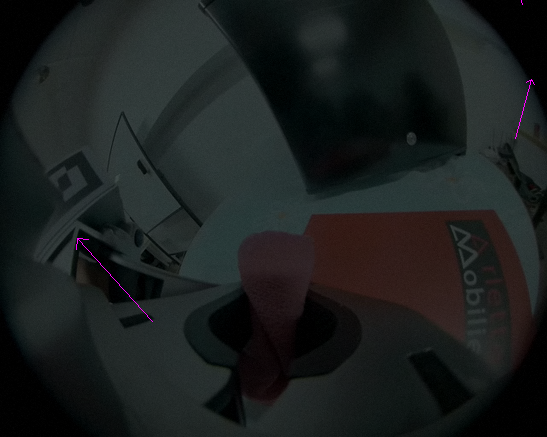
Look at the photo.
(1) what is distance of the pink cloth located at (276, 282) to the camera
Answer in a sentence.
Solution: The depth of the pink cloth located at (276, 282) is 6.8 cm.
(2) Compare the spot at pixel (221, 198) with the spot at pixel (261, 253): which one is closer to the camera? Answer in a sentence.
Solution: Of the spot at pixel (221, 198) and the spot at pixel (261, 253), the shallower in depth is the spot at pixel (261, 253).
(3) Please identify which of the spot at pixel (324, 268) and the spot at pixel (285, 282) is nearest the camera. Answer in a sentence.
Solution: Between the spot at pixel (324, 268) and the spot at pixel (285, 282), the lens is nearest to the spot at pixel (285, 282).
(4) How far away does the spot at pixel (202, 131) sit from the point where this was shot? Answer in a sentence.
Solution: The camera is separated from the spot at pixel (202, 131) by 71.9 cm.
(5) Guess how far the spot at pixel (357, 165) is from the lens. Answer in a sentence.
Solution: The distance between the camera and the spot at pixel (357, 165) comes out to 18.4 cm.
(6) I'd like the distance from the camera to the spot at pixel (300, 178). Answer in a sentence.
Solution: The scene depth at the spot at pixel (300, 178) is 38.2 cm.
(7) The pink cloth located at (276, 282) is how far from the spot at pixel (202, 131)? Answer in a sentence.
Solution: The estimated distance from the pink cloth located at (276, 282) to the spot at pixel (202, 131) is 102.8 cm.
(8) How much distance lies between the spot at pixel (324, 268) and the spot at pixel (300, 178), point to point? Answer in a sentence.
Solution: The spot at pixel (300, 178) lies at a distance from the spot at pixel (324, 268) of about 31.6 cm.
